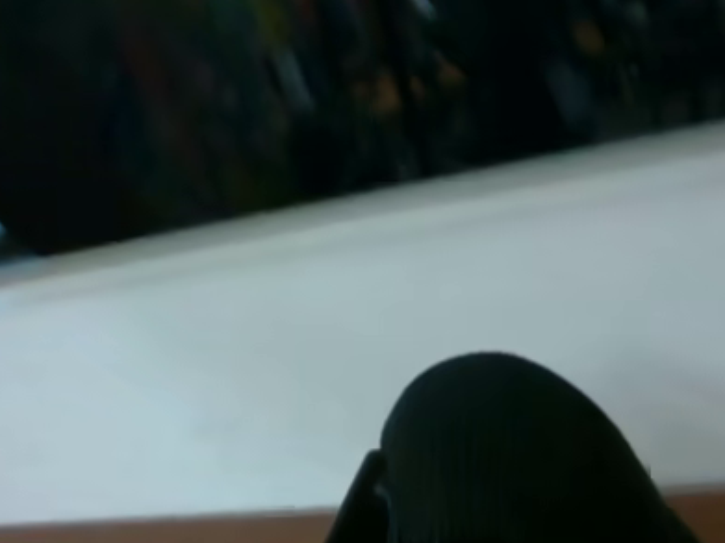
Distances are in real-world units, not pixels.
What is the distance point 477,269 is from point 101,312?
16.35 inches

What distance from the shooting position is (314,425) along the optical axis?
68.6 cm

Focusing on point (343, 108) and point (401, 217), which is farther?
point (343, 108)

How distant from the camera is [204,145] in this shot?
0.93 metres

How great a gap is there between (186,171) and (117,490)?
0.46 m

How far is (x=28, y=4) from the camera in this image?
2.823 feet

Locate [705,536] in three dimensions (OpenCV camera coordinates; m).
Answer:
(0.341, 0.264, 0.568)

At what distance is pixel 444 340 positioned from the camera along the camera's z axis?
592 mm

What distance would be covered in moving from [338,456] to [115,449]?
29.7 cm

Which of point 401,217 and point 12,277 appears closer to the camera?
point 401,217

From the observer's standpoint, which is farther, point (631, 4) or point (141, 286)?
point (631, 4)

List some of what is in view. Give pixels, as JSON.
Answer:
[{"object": "dark rounded bulk", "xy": [507, 473]}]

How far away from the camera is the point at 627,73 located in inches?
29.92

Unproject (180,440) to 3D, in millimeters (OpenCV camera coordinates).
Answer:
(-219, 206, 748)

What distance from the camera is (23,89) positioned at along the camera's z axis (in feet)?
2.83

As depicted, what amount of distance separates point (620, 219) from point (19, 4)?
82.8cm

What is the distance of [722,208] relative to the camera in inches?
18.50

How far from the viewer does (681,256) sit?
19.56 inches
